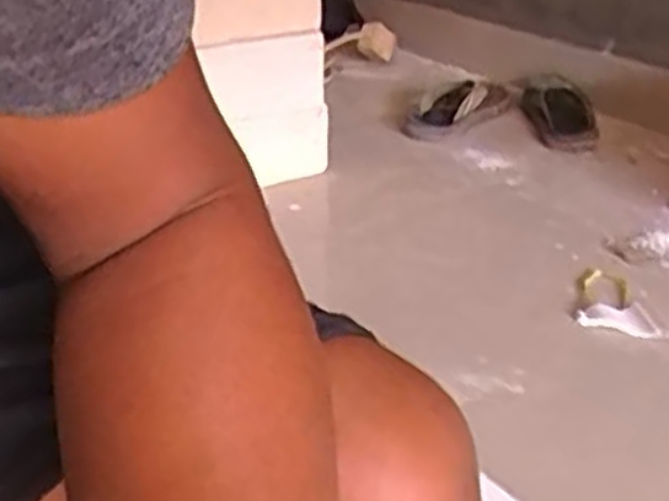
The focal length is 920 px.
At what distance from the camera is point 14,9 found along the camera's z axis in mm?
214

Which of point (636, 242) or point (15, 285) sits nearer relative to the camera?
point (15, 285)

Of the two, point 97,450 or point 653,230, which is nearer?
point 97,450

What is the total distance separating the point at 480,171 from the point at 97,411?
1223mm

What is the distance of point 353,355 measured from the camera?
33.6 centimetres

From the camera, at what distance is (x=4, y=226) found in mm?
385

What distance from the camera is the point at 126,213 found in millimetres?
267

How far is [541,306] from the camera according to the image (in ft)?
3.407

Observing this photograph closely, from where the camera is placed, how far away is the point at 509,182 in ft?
4.512

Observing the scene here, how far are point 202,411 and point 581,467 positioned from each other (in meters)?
0.583

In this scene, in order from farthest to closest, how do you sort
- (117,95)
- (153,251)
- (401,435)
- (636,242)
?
(636,242), (401,435), (153,251), (117,95)

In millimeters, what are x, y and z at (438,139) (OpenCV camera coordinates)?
(176, -185, 1554)

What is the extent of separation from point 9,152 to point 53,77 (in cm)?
3.1

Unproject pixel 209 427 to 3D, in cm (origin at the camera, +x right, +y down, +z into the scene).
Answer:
(-3.3, 4.7, 24.0)

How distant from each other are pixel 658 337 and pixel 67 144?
2.687 feet

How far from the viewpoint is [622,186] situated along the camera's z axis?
4.503 ft

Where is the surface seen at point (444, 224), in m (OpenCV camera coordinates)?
(0.156, -0.036, 1.292)

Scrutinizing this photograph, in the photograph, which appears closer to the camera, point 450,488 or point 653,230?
point 450,488

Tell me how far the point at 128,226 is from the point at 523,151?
1.369 meters

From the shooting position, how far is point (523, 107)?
1.633 metres

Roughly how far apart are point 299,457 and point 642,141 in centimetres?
146.9

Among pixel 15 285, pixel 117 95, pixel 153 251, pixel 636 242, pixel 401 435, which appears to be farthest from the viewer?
pixel 636 242

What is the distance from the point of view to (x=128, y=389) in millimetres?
253
